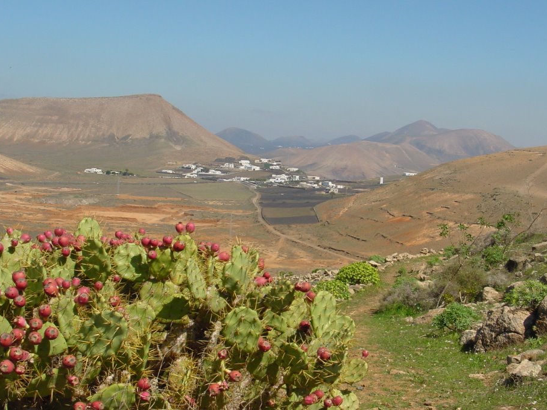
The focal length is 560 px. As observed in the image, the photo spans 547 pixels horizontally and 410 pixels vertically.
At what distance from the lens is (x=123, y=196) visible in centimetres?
6526

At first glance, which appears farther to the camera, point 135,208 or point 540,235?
point 135,208

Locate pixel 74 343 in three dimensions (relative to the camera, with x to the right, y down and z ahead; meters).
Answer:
(-1.65, 1.15, 4.68)

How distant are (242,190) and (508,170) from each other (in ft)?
137

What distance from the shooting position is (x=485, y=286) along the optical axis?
13450 mm

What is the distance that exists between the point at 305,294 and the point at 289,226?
41.9 metres

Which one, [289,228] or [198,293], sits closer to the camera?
[198,293]

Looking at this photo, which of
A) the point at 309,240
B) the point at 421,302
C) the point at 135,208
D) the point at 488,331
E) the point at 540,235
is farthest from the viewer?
the point at 135,208

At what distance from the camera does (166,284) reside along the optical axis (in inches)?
208

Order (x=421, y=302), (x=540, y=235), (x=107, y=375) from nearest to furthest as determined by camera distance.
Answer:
(x=107, y=375) → (x=421, y=302) → (x=540, y=235)

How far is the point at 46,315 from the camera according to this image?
4604 millimetres

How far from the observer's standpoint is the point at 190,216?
51080 millimetres

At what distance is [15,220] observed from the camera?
4393cm

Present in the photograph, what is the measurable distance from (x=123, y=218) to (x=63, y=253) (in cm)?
4313

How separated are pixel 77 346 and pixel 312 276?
17.5 meters

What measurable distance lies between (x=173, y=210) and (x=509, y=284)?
44.9 m

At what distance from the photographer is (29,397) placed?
4.81 meters

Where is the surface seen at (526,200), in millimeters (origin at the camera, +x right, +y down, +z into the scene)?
(16736, -297, 36864)

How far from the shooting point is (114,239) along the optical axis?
598 centimetres

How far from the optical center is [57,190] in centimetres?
6867

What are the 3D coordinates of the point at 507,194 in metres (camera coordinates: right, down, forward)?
(16.61, -0.75, 39.52)

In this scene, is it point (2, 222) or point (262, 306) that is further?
point (2, 222)

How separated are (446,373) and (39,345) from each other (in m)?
5.81
